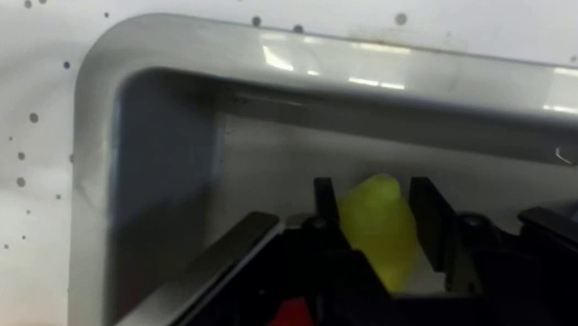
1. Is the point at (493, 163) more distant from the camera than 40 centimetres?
no
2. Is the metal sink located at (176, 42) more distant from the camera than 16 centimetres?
no
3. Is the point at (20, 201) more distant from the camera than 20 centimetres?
no
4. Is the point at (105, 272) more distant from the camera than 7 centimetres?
yes
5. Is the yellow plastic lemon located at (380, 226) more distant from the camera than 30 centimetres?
no
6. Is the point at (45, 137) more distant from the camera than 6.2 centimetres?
yes
